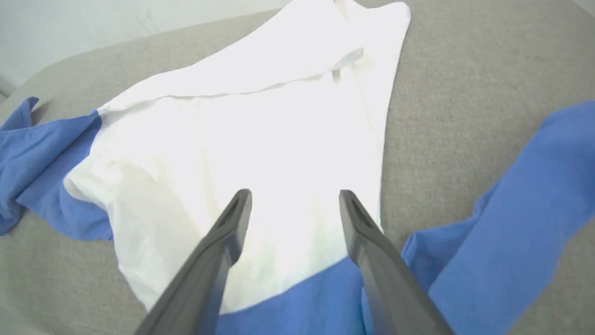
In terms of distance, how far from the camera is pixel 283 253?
0.170 m

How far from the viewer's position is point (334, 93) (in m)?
0.226

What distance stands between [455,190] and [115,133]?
0.337m

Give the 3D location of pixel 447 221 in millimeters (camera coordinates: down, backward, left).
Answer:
(38, -156, -104)

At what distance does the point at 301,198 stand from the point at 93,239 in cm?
20.4

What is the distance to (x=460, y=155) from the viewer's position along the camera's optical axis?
0.176 meters

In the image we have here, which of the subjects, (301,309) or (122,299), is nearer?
(301,309)

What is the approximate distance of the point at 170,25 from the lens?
1.894 feet

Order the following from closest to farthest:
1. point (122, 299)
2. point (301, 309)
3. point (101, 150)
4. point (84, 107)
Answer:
point (301, 309) → point (122, 299) → point (101, 150) → point (84, 107)

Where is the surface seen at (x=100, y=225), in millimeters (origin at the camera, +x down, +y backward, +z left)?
(55, -207, 183)

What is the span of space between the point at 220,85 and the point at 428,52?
0.237m

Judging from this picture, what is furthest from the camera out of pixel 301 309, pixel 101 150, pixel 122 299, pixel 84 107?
pixel 84 107

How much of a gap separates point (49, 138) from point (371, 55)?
0.365m

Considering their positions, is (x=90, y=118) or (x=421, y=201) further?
(x=90, y=118)

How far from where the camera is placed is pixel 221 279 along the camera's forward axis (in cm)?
7.5

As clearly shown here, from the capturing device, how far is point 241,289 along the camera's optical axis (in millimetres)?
167

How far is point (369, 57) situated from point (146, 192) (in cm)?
26.2

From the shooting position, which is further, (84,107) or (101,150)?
(84,107)

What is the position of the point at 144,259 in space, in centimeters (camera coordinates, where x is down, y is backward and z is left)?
(6.7, -16.1, 10.9)

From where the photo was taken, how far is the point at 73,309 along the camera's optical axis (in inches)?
7.46

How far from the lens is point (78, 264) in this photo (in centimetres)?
20.5

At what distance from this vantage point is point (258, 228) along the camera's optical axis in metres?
0.180

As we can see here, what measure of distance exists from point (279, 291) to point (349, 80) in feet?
0.663
